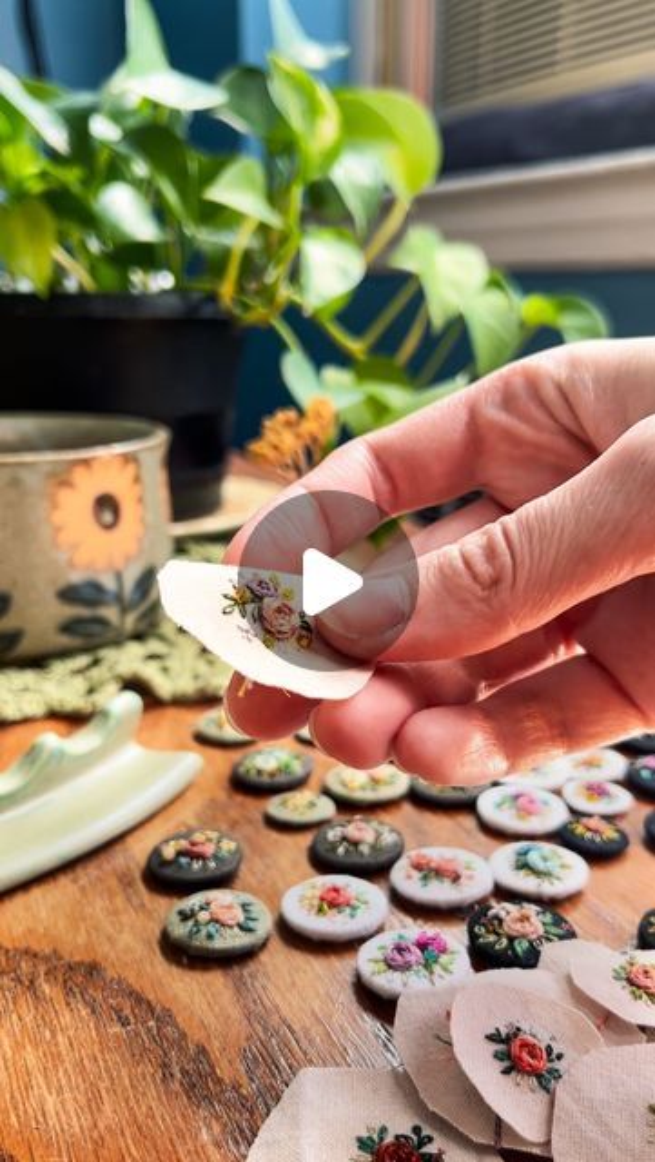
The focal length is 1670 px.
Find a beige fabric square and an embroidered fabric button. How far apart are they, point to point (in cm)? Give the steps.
Beige fabric square: pixel (518, 1050), depth: about 26.7 cm
Embroidered fabric button: pixel (516, 934), depth: about 29.3 cm
Offset across the image: about 1.3 cm
Depth offset = 29.3 - 26.7 = 2.6 cm
Total distance = sqrt(offset across the image^2 + depth offset^2) = sqrt(1.3^2 + 2.6^2) = 2.9 cm
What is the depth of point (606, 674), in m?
0.328
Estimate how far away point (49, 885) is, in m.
0.317
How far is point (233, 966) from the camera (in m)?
0.293
